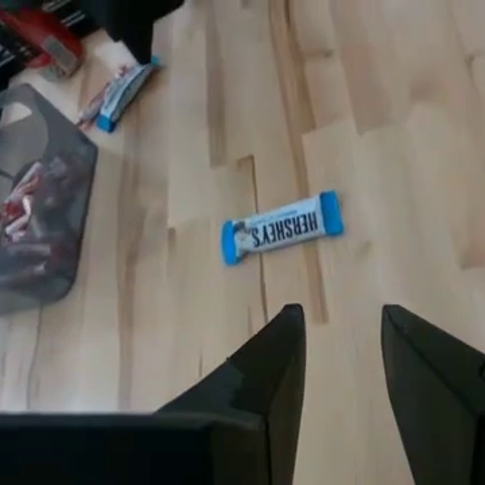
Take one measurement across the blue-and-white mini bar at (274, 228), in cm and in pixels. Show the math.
True size ≈ 9.3 cm
Edge pixels: (221, 244), (338, 211)
Apparent size = √((338 - 221)² + (244 - 211)²) = 122 px
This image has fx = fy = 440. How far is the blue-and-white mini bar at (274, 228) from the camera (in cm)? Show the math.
Depth = focal length × true size / apparent size = 440 × 9.3 / 122 = 33.5 cm
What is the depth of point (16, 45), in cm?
48.2
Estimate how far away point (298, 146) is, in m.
0.348
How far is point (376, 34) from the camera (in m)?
0.360
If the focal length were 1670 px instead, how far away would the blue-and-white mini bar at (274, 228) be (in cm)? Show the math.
Depth = focal length × true size / apparent size = 1670 × 9.3 / 122 = 127.3 cm
